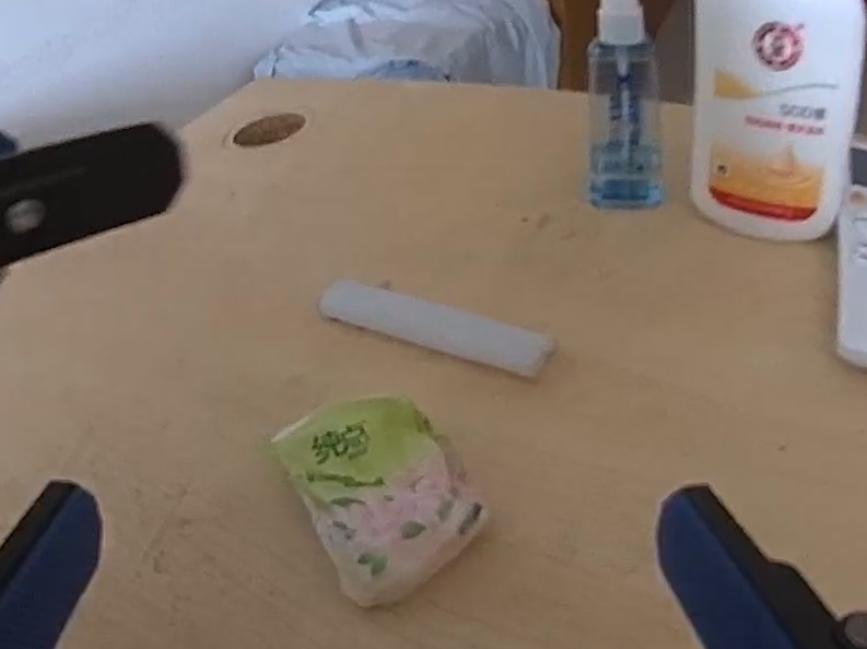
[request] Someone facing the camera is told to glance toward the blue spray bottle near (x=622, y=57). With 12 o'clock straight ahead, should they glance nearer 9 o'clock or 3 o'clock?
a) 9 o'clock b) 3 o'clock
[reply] a) 9 o'clock
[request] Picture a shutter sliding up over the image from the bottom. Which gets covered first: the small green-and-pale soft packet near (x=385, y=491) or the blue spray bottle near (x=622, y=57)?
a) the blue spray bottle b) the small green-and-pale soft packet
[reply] b) the small green-and-pale soft packet
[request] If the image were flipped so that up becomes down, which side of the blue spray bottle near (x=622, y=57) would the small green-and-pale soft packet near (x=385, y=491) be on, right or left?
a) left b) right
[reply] a) left
